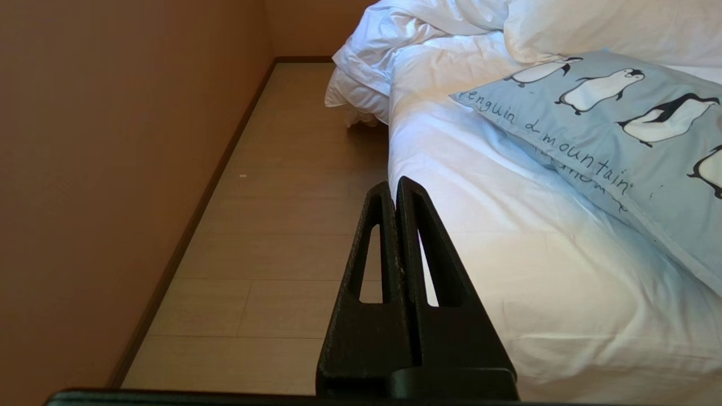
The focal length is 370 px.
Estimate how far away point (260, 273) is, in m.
1.238
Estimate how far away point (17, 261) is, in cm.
70.4
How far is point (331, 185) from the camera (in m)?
1.575
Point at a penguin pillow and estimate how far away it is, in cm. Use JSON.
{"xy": [610, 113], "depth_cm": 54.3}
